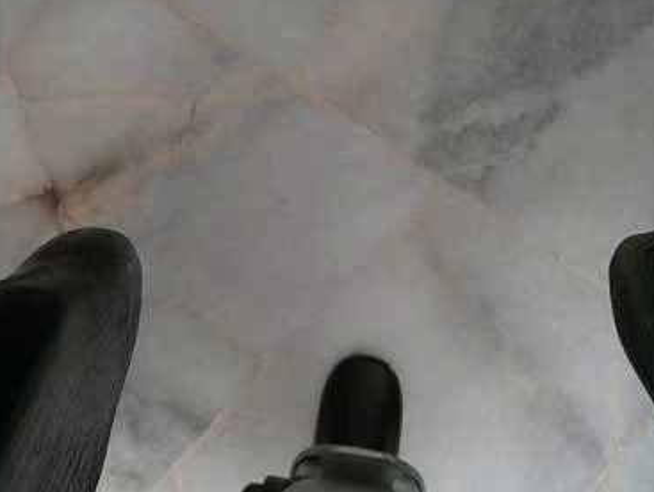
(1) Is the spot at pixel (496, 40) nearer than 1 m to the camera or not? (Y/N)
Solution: Y
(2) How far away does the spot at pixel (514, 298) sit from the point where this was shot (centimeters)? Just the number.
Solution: 65.2
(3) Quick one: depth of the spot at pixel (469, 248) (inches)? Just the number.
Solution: 25.9
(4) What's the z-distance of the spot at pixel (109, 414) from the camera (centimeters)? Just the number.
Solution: 8.9
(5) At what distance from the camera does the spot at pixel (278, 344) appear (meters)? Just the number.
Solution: 0.662
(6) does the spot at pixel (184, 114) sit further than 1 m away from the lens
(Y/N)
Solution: N
